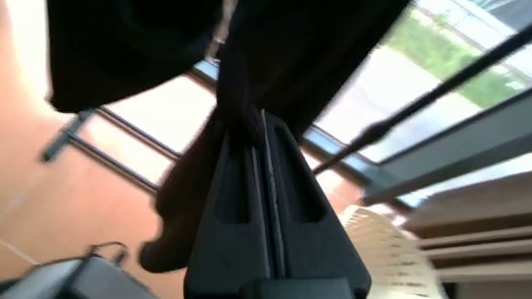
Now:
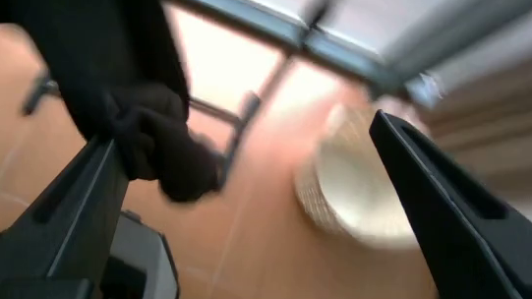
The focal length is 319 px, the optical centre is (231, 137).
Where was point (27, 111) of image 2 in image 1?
[44, 158]
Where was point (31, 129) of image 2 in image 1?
[45, 176]
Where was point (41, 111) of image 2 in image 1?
[59, 160]
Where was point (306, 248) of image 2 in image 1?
out of view
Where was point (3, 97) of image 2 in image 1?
[25, 140]
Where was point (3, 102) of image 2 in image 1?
[24, 145]
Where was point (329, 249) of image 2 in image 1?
out of view
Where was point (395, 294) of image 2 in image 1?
out of view
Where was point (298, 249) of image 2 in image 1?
out of view
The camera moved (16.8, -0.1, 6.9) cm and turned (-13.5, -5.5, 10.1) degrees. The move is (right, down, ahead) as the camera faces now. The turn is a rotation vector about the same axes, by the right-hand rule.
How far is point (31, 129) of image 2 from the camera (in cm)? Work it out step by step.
In image 1: (45, 176)
Lens distortion: small
Corrected for the turn = (45, 176) rotated by (13.5, 5.5, -10.1) degrees = (88, 128)
Shift in x = 88 - 31 = 57 px
Pixels from centre = 88 - 231 = -143 px
Depth = (focal length * move right - pixels from centre * move ahead) / shift = (319 * 16.8 - (-143) * 6.9) / 57 = (5359.2 - (-986.7)) / 57 = 6345.9 / 57 = 111.3 cm
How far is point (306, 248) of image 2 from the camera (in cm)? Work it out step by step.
In image 1: out of view, so can't triangulate
Depth ≈ 112.2 cm
